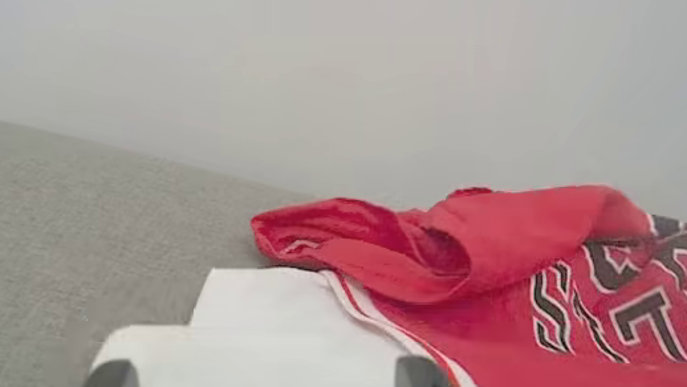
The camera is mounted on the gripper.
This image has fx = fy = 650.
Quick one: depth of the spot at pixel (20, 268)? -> 268 mm.
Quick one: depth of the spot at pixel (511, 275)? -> 307 mm.
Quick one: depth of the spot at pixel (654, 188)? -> 625 mm.
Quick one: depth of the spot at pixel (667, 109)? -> 598 mm.
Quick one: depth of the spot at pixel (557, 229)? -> 330 mm.
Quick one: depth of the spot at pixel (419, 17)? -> 574 mm.
